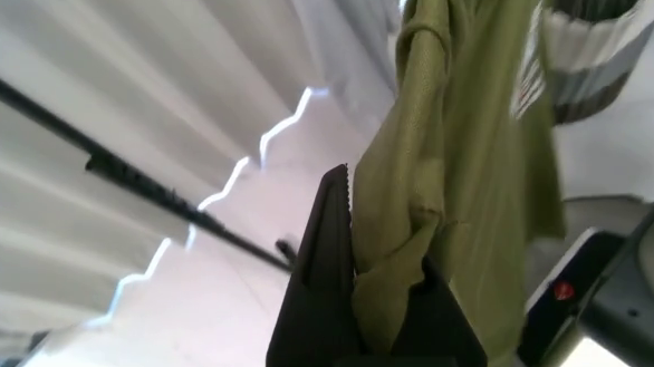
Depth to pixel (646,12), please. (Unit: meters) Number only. 0.63
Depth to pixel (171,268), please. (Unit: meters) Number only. 1.35
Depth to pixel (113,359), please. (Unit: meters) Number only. 1.25
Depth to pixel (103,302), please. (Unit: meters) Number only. 1.33
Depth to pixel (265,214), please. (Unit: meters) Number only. 1.31
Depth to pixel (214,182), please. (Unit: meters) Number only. 1.40
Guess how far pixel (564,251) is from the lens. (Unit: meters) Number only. 0.66
